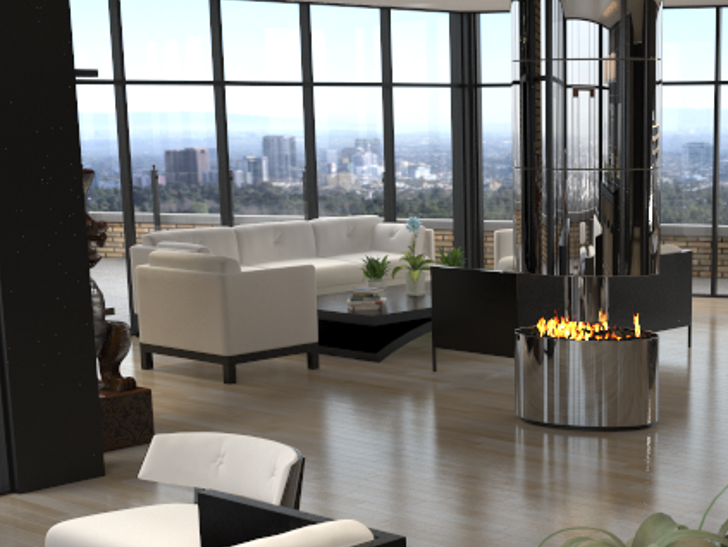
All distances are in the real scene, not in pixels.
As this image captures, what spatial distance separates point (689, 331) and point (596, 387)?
3.21 meters

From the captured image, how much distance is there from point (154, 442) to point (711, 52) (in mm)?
10028

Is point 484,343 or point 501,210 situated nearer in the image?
point 484,343

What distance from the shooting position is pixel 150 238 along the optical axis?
41.4ft

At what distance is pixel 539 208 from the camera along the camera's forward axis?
28.3ft

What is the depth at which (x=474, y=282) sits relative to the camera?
10.4m

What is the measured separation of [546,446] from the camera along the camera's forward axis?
827 centimetres

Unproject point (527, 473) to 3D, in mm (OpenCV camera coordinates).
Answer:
(826, 1015, 7651)

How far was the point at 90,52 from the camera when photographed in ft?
41.2

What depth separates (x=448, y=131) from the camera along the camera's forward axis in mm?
15358

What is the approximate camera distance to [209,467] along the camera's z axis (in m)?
5.60

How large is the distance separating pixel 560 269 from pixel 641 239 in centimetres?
48

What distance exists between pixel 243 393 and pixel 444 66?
19.9 feet

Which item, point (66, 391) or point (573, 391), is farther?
point (573, 391)

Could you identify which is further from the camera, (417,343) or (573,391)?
(417,343)

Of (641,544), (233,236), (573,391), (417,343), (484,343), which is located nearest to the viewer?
(641,544)

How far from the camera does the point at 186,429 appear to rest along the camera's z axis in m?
9.04

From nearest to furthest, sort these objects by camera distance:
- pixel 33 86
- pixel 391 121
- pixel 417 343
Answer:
pixel 33 86 → pixel 417 343 → pixel 391 121

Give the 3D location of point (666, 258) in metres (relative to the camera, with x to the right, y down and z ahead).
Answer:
(2.25, -0.12, 11.25)

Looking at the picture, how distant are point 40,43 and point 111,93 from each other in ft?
16.9

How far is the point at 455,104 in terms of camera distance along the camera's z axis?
15405 mm

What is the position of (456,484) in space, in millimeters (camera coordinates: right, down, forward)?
(455, 1041, 7484)

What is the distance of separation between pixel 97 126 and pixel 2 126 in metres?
5.20
